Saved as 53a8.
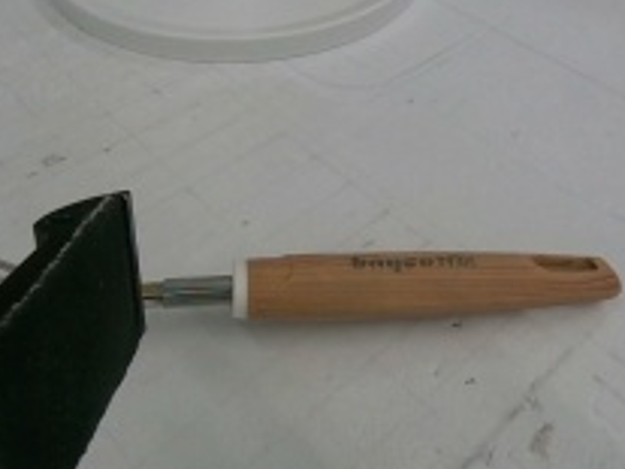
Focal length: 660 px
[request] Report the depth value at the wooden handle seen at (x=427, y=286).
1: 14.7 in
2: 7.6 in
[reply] 2: 7.6 in
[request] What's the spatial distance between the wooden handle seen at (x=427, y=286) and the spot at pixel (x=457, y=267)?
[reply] 0.5 in.
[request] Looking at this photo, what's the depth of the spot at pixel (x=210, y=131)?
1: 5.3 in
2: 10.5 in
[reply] 2: 10.5 in
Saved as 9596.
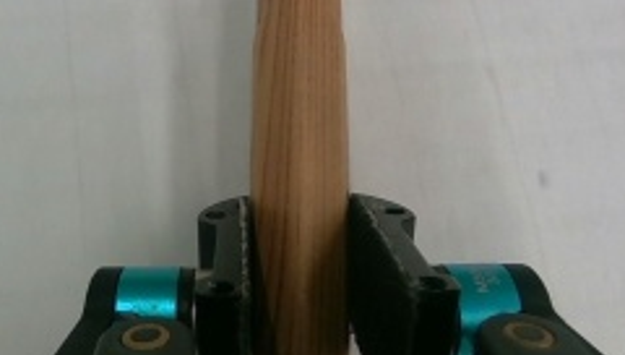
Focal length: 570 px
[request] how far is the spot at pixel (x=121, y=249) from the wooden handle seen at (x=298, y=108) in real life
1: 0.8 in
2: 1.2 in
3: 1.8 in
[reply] 3: 1.8 in
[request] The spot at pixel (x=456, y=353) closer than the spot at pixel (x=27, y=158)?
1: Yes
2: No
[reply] 1: Yes
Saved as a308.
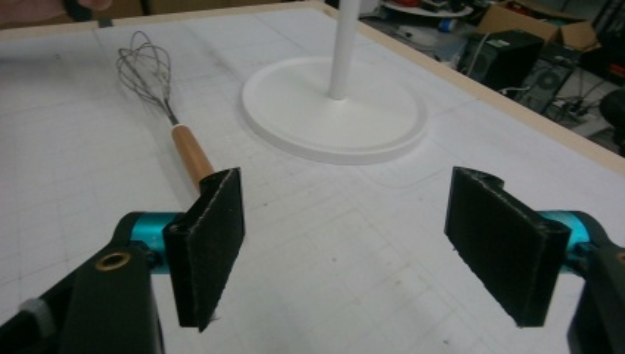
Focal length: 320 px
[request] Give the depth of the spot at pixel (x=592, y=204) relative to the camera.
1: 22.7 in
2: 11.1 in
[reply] 2: 11.1 in
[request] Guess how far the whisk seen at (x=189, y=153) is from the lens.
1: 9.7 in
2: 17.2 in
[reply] 1: 9.7 in
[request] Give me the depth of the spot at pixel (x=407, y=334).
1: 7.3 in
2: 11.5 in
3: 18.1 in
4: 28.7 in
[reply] 1: 7.3 in
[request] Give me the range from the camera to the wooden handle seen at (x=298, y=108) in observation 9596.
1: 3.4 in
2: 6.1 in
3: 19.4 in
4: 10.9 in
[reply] 1: 3.4 in
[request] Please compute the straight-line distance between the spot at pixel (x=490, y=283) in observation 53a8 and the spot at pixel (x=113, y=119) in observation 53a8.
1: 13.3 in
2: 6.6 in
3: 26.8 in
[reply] 2: 6.6 in
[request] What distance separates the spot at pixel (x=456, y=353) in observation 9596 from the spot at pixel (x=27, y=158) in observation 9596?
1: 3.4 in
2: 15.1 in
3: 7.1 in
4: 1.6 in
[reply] 1: 3.4 in
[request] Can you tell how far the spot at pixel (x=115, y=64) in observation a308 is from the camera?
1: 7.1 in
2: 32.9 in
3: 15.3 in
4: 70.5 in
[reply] 3: 15.3 in
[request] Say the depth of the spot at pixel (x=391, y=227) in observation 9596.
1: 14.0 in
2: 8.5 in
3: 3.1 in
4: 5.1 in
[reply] 3: 3.1 in
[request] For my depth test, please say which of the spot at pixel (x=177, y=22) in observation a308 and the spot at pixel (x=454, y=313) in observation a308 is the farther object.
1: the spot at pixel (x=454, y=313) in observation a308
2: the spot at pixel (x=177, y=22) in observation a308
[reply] 2: the spot at pixel (x=177, y=22) in observation a308
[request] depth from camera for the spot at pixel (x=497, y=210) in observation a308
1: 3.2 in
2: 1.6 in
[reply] 1: 3.2 in
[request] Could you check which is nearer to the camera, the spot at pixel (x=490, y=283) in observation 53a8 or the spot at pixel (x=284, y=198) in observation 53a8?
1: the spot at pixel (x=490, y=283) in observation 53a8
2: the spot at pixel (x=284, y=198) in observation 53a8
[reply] 1: the spot at pixel (x=490, y=283) in observation 53a8
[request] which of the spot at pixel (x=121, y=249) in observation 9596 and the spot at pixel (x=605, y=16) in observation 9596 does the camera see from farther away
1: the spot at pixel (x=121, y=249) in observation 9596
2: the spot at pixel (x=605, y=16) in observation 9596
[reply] 2: the spot at pixel (x=605, y=16) in observation 9596
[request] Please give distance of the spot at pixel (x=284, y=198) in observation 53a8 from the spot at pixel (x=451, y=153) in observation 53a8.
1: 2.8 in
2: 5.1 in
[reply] 1: 2.8 in
